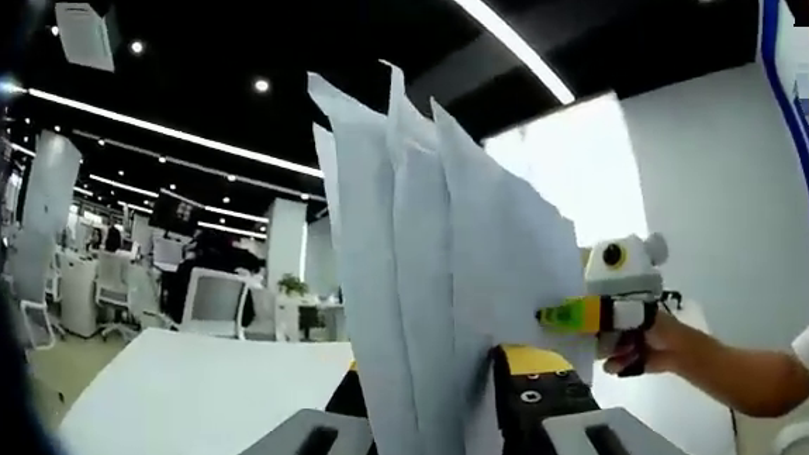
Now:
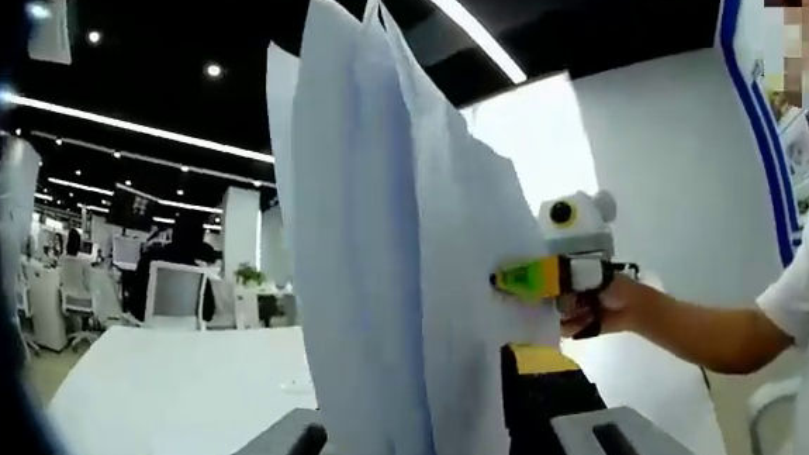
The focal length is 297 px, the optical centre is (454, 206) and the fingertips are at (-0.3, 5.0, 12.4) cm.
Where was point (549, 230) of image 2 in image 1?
[600, 271]
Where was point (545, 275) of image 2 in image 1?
[586, 313]
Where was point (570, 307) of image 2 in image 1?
[613, 345]
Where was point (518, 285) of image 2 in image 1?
[560, 321]
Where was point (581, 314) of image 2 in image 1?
[626, 353]
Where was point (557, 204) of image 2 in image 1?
[610, 247]
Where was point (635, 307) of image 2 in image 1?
[677, 349]
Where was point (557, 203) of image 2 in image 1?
[610, 245]
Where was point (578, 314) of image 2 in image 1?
[624, 353]
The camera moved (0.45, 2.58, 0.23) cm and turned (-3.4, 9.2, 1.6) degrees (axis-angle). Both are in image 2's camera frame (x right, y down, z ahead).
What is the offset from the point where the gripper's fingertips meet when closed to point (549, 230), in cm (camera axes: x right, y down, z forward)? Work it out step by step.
Same point in image 1: (600, 271)
Lens distortion: too large to triangulate
Depth ≈ 27.3 cm
Right of the camera ≈ 9.0 cm
Down from the camera ≈ 2.3 cm
Offset = (right, down, depth) - fingertips = (9.0, 2.3, 27.3) - (-0.3, 5.0, 12.4) = (9.3, -2.7, 14.9) cm
Is that point where the fingertips would close? no
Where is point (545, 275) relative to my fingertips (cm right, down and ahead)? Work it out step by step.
Same point in image 1: (586, 313)
Lens distortion: too large to triangulate
Depth ≈ 18.2 cm
Right of the camera ≈ 5.8 cm
Down from the camera ≈ 4.4 cm
Offset = (right, down, depth) - fingertips = (5.8, 4.4, 18.2) - (-0.3, 5.0, 12.4) = (6.1, -0.6, 5.8) cm
Is that point where the fingertips would close? no
